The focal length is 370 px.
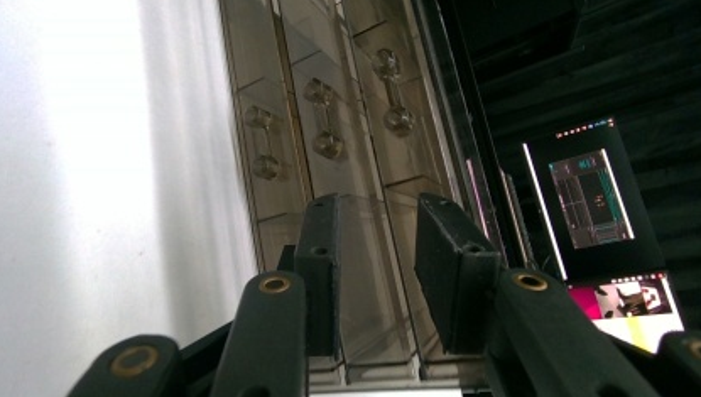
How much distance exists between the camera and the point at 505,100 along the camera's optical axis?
1.747 meters

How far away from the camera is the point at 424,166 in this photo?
147mm

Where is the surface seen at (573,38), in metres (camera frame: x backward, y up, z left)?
(-1.380, 0.605, -0.840)

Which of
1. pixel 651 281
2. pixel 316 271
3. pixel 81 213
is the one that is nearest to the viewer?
pixel 316 271

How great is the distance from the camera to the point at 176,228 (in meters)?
0.143

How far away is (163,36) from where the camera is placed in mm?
159

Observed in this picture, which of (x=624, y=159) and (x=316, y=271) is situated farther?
(x=624, y=159)

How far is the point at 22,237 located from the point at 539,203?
1.641m

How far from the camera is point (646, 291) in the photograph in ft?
4.423

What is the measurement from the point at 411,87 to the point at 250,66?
87 millimetres

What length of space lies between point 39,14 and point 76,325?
98 millimetres

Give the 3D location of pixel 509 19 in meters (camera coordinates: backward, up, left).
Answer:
(-1.324, 0.648, -0.574)

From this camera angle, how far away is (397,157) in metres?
0.152

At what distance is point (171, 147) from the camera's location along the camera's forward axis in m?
0.149

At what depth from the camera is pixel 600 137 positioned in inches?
55.33

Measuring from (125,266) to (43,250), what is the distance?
2.4 centimetres

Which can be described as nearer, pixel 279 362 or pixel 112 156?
pixel 279 362

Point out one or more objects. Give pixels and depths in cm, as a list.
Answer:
- drawer handles (326, 117): 16.6 cm
